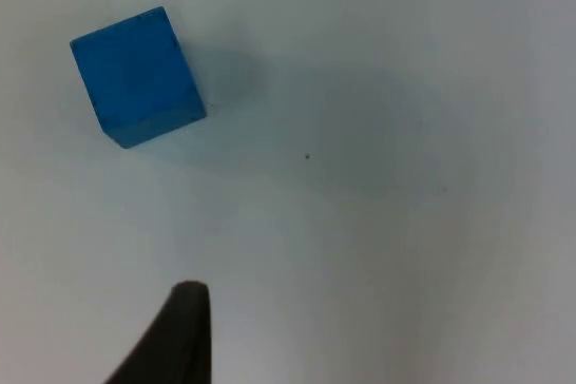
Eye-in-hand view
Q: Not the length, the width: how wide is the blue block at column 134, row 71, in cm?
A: The blue block at column 134, row 71: about 4.9 cm.
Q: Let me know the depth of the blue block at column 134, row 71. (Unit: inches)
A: 12.1 in from the camera.
